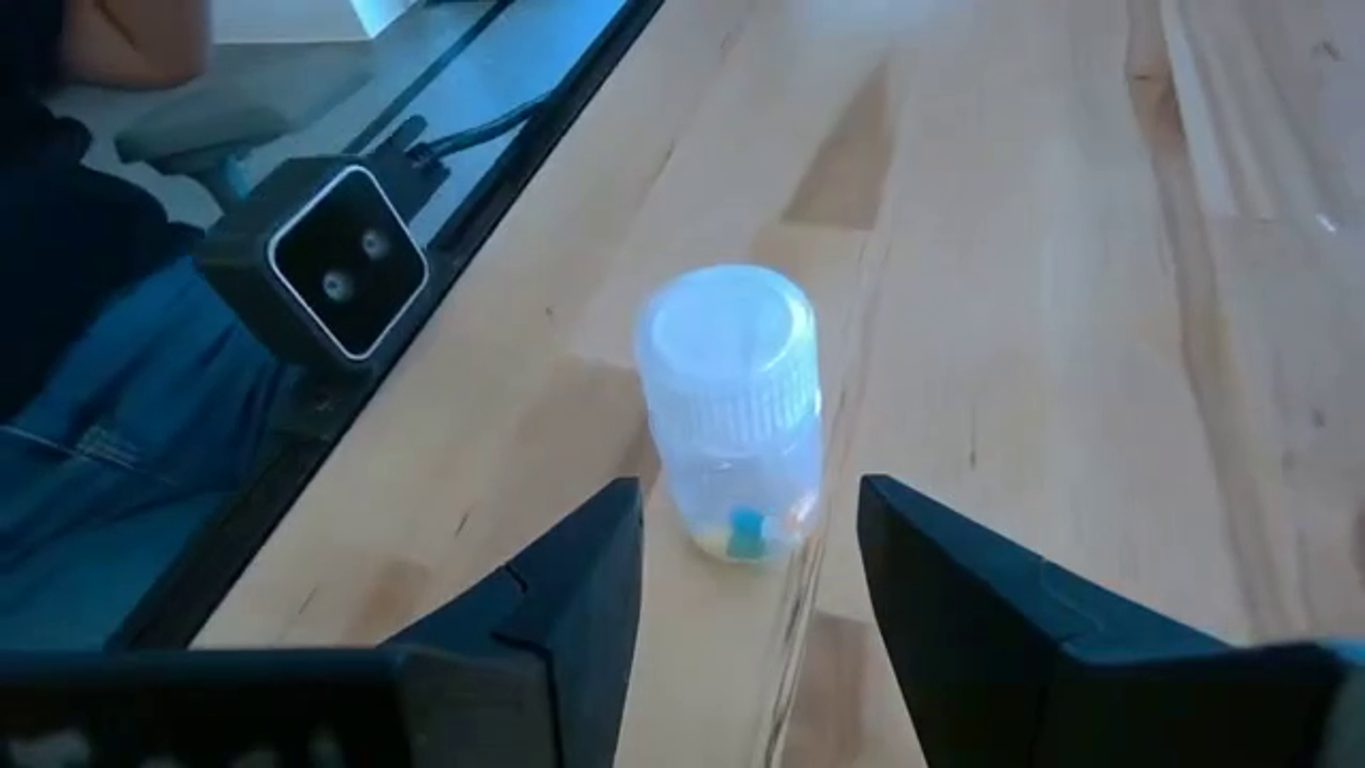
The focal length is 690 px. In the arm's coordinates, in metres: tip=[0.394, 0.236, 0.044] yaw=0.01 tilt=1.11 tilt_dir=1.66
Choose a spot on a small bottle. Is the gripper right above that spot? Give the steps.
Small bottle: pixel (728, 363)
Spot straight below the gripper: (783, 631)
Error right in the picture ≈ -0.004 m
Error up in the picture ≈ 0.020 m
Picture right, in the arm's axes = (cos(yaw), sin(yaw)) = (cos(0.01), sin(0.01)) = (1.000, 0.010)
Picture up, in the arm's axes = (-sin(yaw), cos(yaw)) = (-0.010, 1.000)
Move = error right × picture right + error up × picture up = -0.004 × (1.000, 0.010) + 0.020 × (-0.010, 1.000) = (-0.004, 0.020) m
New position = tip + move = (0.394, 0.236) + (-0.004, 0.020) = (0.390, 0.256) m
Length of the move = √((-0.004)² + 0.020²) = 0.02040 m
Lined up (within 0.02 m)? 0.02040 ≥ 0.02, so no
